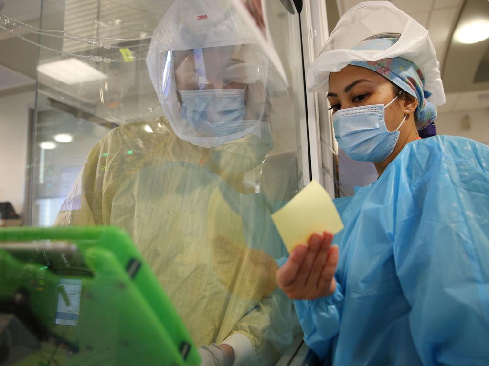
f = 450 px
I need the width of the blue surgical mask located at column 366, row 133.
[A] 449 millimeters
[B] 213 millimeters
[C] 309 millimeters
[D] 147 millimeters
D
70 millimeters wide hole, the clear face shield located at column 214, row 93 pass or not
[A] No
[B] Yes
A
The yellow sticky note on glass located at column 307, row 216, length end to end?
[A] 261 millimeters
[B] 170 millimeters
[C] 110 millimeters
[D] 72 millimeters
D
